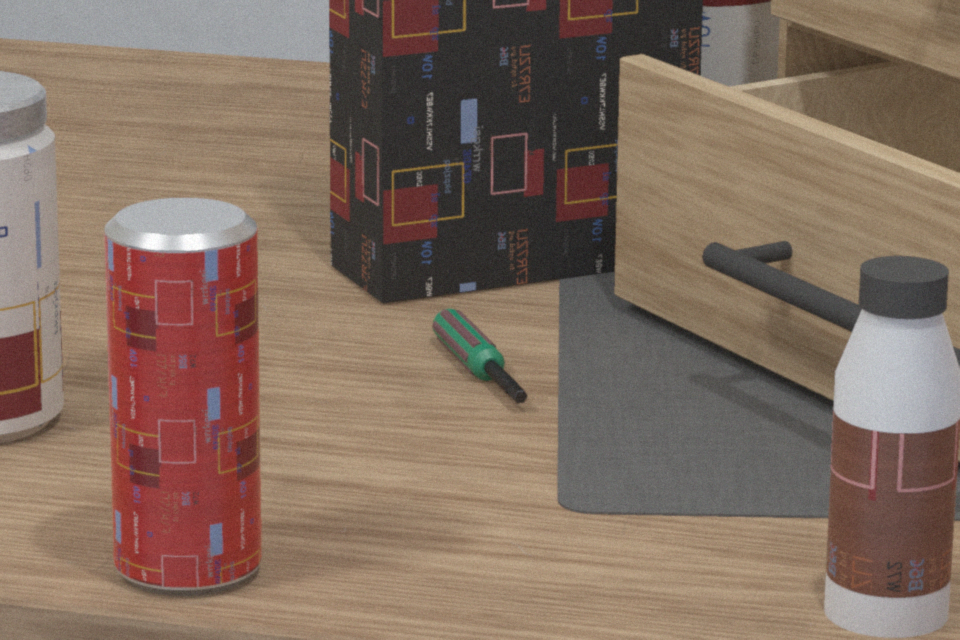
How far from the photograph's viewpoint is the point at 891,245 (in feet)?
4.233

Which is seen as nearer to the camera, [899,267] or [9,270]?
[899,267]

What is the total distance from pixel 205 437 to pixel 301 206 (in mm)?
485

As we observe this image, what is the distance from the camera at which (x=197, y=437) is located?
1144 mm

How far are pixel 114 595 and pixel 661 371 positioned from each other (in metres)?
0.315

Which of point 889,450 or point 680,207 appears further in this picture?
point 680,207

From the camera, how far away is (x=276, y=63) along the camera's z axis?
188.8 cm

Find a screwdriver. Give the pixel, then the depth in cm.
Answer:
[475, 351], 137.9 cm

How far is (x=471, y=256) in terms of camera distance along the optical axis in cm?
148.6

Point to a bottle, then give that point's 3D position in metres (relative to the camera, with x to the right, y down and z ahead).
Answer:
(894,456), at (0.141, 0.046, 1.117)

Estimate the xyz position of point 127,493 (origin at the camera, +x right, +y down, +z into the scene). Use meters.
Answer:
(-0.124, 0.061, 1.158)

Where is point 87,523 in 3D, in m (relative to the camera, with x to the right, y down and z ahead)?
(-0.147, 0.076, 1.230)

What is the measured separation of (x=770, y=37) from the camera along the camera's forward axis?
1576 millimetres

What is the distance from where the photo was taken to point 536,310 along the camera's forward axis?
1.471 meters

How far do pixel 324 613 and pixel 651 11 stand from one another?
0.434 metres

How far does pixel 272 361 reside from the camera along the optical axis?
1.404m

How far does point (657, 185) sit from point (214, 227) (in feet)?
1.105

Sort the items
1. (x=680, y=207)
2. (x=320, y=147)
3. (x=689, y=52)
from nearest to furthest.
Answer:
(x=680, y=207), (x=689, y=52), (x=320, y=147)

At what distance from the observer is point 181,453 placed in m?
1.145
